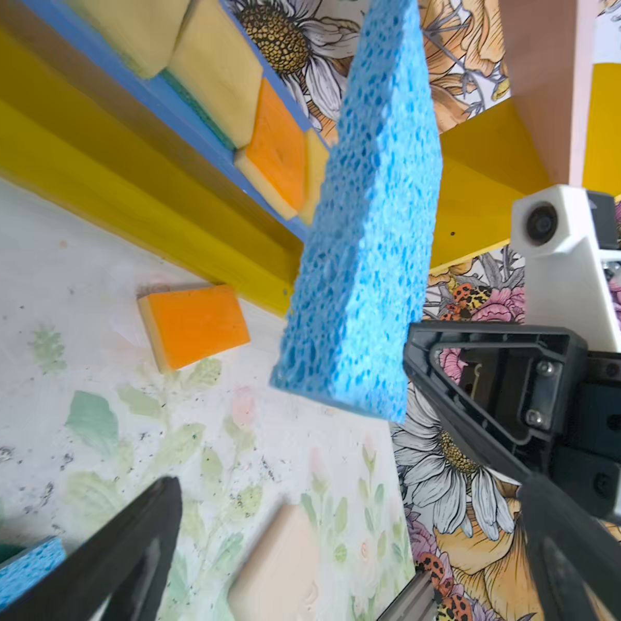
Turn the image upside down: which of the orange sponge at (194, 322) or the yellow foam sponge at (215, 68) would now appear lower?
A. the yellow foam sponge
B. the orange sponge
A
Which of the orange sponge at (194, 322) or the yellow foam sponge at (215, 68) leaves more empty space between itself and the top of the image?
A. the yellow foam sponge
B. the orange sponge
B
